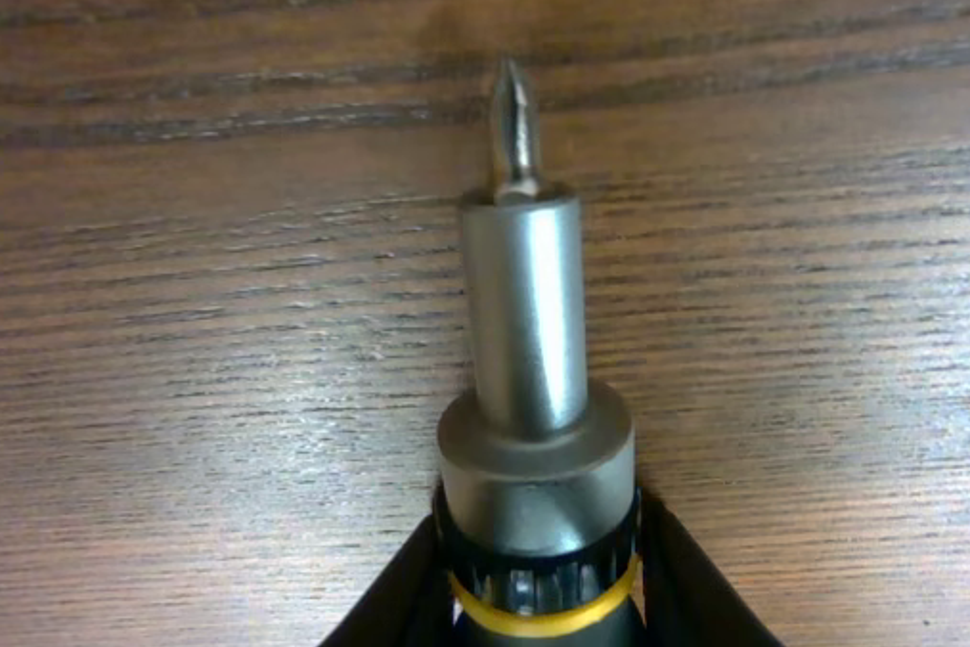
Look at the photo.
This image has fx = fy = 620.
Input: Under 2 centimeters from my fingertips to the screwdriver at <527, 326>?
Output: No.
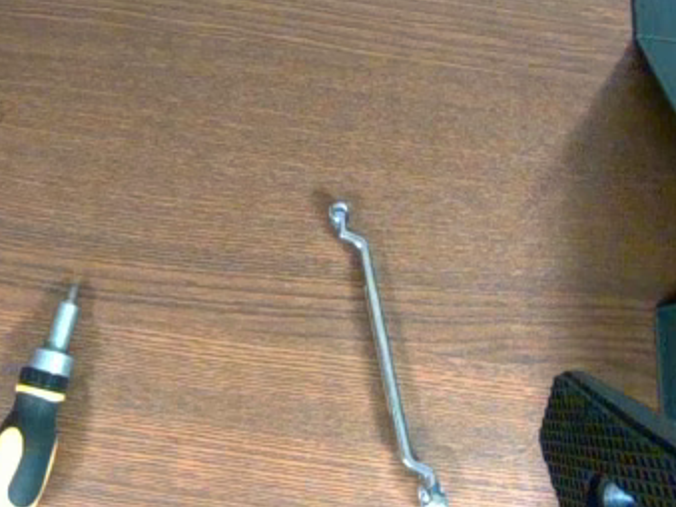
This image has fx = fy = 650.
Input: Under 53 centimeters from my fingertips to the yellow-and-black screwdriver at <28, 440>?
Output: Yes.
